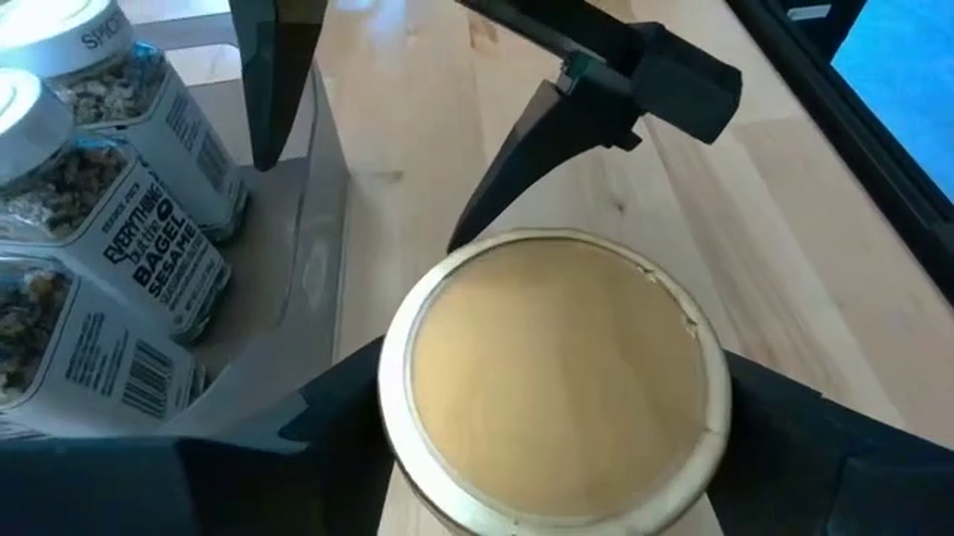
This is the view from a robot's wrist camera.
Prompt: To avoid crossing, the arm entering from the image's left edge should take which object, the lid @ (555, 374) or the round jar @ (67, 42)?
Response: the round jar

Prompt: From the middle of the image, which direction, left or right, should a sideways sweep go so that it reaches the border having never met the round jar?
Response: right

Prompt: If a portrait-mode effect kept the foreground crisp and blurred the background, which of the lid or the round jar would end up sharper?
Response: the lid

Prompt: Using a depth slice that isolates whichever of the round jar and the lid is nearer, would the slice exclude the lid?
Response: no

